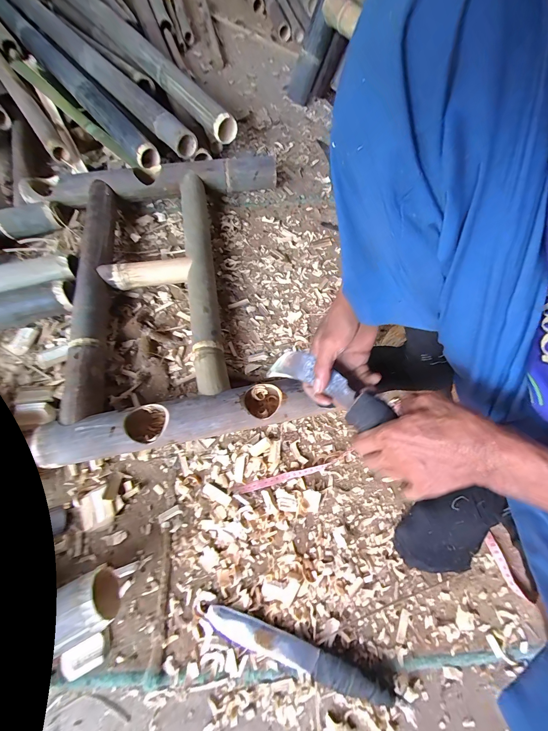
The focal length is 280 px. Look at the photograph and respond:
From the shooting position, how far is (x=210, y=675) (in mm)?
367

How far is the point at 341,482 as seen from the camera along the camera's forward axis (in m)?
0.474

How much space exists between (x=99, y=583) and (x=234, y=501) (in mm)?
197

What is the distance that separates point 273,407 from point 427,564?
334 millimetres

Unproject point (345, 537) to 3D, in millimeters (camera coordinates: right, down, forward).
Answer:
(112, 269, 434)

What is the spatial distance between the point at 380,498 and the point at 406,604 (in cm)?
14.0

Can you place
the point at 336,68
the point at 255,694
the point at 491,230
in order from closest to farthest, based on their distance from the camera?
the point at 491,230, the point at 255,694, the point at 336,68

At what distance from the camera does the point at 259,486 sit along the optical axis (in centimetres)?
46.4

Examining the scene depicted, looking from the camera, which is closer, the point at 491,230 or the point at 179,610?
the point at 491,230

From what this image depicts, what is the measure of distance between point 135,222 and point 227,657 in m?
0.870

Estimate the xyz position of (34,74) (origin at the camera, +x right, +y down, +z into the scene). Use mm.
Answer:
(-670, -814, 774)

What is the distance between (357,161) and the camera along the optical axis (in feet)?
0.668

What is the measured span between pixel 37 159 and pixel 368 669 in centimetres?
130.3

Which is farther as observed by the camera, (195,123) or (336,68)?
(336,68)

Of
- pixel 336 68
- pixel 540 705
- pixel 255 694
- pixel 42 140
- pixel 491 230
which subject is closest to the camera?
pixel 491 230

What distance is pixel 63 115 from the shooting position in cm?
78.7

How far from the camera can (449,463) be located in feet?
0.884

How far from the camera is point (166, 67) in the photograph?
2.643 ft

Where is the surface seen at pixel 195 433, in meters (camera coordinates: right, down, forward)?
(-0.128, 0.111, 0.452)

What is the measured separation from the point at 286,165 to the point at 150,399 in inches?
30.92

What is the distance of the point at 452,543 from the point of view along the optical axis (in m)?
0.408

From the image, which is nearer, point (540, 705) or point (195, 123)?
point (540, 705)

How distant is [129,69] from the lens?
0.855 metres
